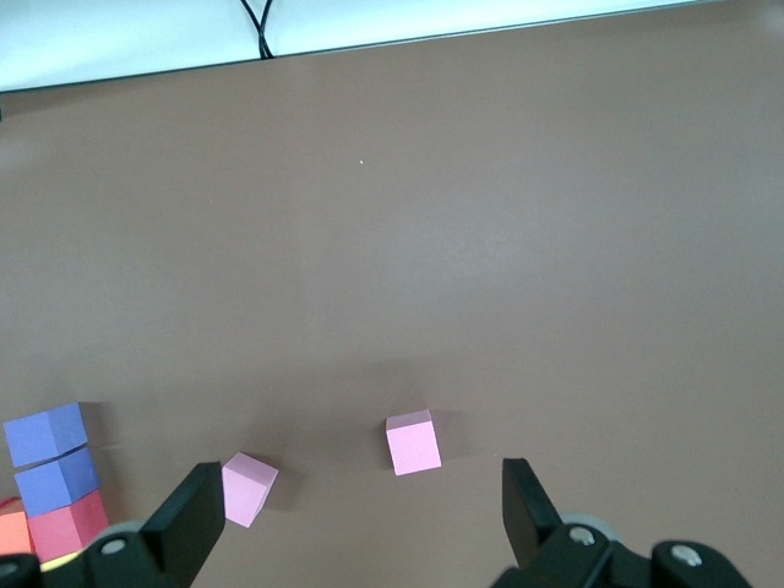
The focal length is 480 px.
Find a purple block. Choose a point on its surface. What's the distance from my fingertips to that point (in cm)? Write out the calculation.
Where the fingertips would meet: at (363, 468), depth ~ 16.4 cm
Purple block: at (409, 431), depth ~ 60.5 cm
Forward = object depth - fingertip depth = 60.5 - 16.4 = 44.1 cm
Right of the fingertips ~ 3.0 cm
Down from the fingertips ~ 11.4 cm
Straight-line distance = sqrt(forward**2 + right**2 + down**2) = sqrt(44.1**2 + 3.0**2 + 11.4**2) = 45.6 cm
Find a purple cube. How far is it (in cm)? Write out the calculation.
Location: (44, 435)
Edges: (39, 413), (52, 458)
Size in pixels = sqrt((52 - 39)**2 + (458 - 413)**2) = 47 px
True size ~ 6.1 cm
Distance from the camera = focal length * true size / size in pixels = 480 * 6.1 / 47 = 62.3 cm
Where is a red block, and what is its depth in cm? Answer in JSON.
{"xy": [61, 532], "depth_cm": 61.8}
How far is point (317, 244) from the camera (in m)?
0.668
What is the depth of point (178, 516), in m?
0.118
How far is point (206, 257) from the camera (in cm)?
67.1
